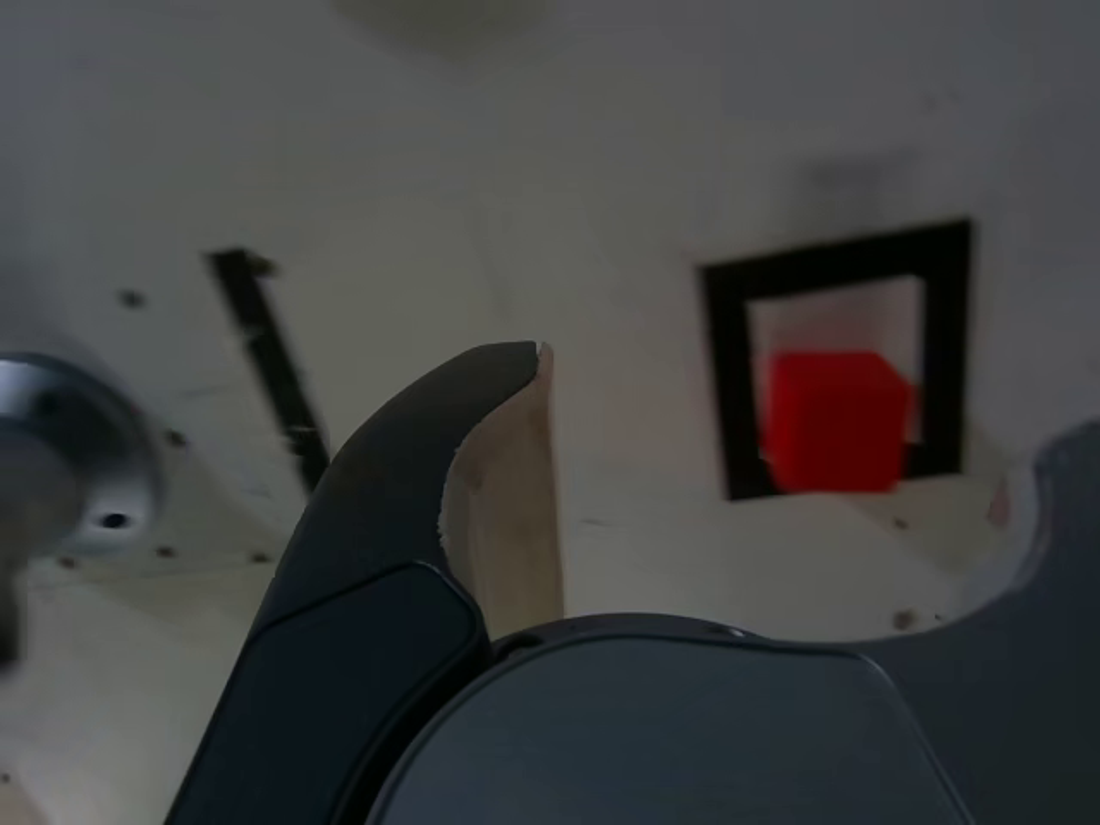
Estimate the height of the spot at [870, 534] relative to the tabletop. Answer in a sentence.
It's 0 mm up.
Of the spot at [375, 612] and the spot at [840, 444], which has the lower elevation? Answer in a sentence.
It's the spot at [840, 444].
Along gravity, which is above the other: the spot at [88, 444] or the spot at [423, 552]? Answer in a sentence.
It's the spot at [423, 552].
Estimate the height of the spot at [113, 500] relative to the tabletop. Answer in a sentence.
It's 16 mm up.
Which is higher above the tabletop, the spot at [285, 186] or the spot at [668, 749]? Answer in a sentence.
The spot at [668, 749] is higher.
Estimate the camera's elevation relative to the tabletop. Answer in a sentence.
It's 256 mm up.
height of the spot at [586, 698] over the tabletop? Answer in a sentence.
Its height is 214 mm.
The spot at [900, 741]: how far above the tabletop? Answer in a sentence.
It's 218 mm up.
